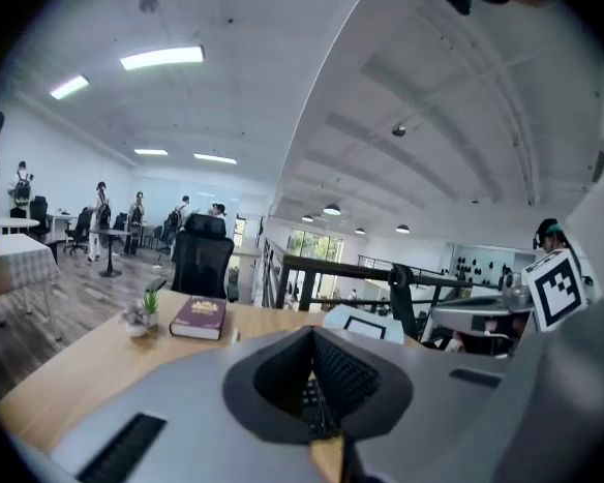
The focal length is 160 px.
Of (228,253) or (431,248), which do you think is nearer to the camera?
(228,253)

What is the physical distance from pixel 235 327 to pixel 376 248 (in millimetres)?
7686

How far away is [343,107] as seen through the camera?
2.28 meters

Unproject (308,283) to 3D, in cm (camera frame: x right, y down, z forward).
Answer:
(3.7, 24.1, 85.9)

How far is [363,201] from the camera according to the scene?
5.70 meters

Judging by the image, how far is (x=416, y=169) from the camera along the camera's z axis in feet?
10.88

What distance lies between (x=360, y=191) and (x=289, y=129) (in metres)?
3.25

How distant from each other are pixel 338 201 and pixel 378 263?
341.9cm

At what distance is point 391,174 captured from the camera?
390.1 cm

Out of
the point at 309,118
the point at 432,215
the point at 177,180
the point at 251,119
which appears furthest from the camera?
the point at 432,215

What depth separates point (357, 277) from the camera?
92.2 centimetres

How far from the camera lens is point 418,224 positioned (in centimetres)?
540.8

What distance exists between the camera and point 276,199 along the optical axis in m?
4.30

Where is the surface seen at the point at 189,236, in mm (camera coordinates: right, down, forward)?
(-946, -52, 1160)

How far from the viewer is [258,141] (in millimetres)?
3902

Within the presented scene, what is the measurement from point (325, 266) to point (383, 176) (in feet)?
14.76

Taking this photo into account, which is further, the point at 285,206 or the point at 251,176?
the point at 285,206
